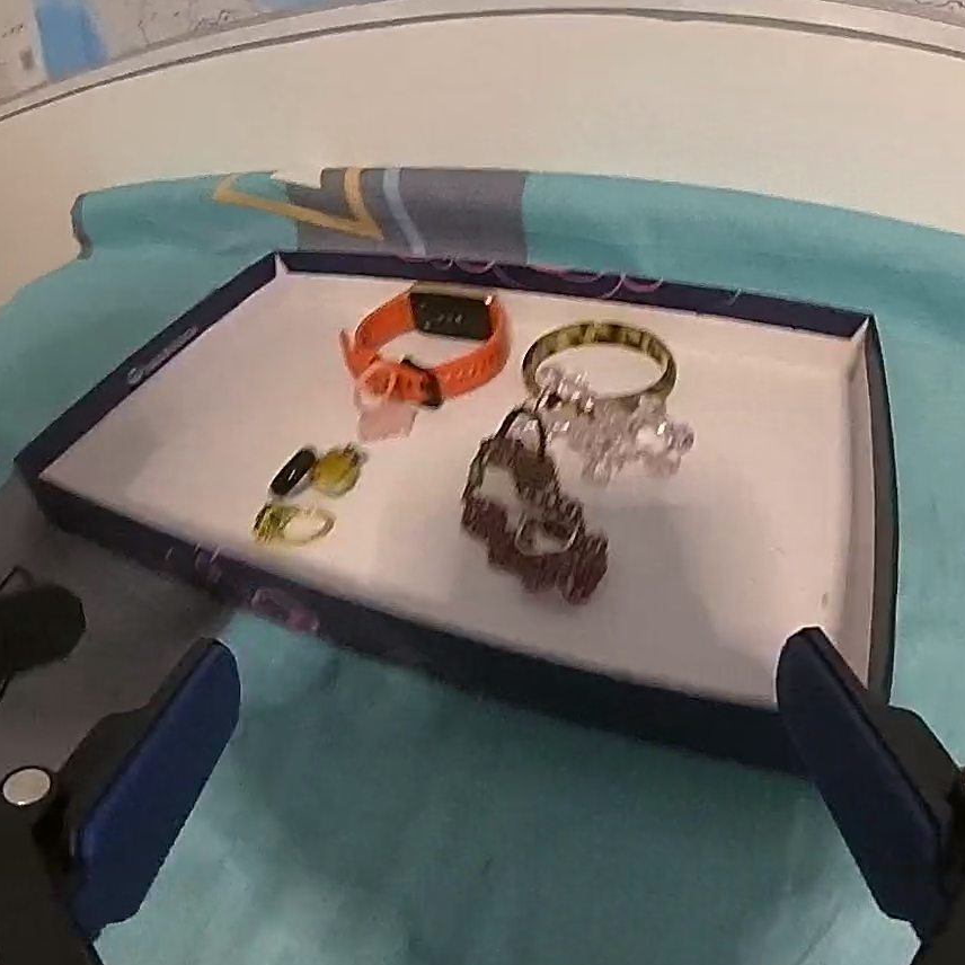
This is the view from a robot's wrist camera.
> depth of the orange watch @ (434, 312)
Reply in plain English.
The orange watch @ (434, 312) appears at a camera distance of 30.5 centimeters.
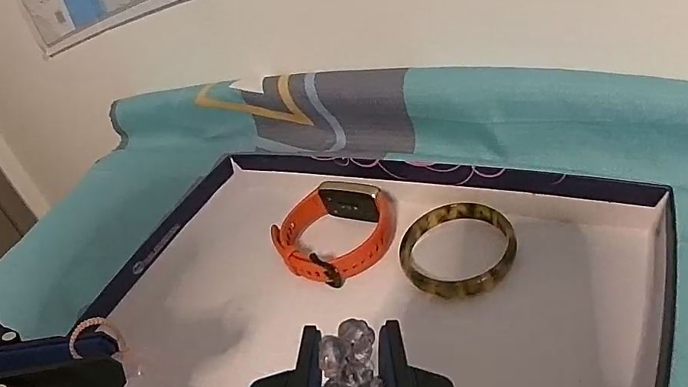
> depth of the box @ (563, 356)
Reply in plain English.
The box @ (563, 356) appears at a camera distance of 18.0 centimeters.
